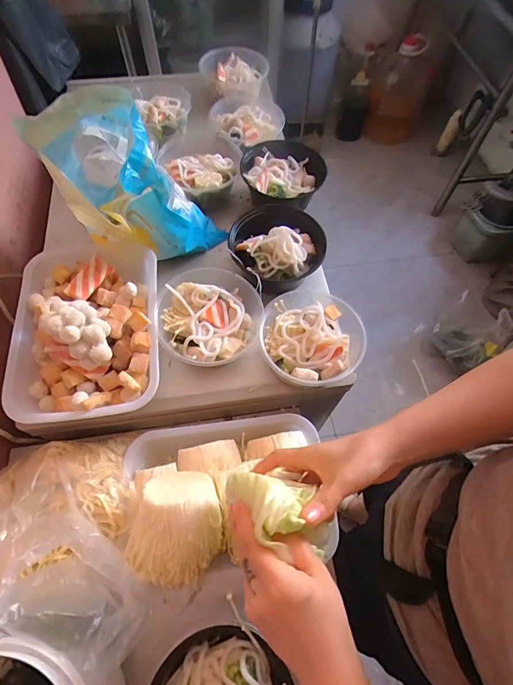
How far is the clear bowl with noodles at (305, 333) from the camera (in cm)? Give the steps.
Endpoints: (258, 338), (366, 338)
True span: about 16.7 cm
Apparent span = 366 - 258 = 108 px
Focal length: about 370 px
Depth = focal length * true span / apparent span = 370 * 16.7 / 108 = 57.2 cm
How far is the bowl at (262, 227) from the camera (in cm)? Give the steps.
Endpoints: (228, 249), (326, 249)
True span: about 17.9 cm
Apparent span = 326 - 228 = 98 px
Depth = focal length * true span / apparent span = 370 * 17.9 / 98 = 67.6 cm
